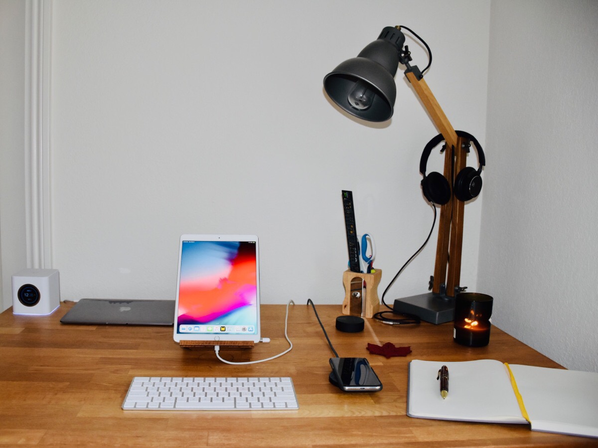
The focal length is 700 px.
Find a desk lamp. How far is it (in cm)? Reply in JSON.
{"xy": [376, 105], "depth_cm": 134.8}
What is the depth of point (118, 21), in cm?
142.2
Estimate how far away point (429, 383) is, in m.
1.103
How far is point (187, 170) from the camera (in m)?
1.462
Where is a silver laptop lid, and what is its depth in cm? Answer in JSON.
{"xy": [121, 311], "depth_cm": 138.1}
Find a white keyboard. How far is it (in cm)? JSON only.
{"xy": [210, 393], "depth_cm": 106.4}
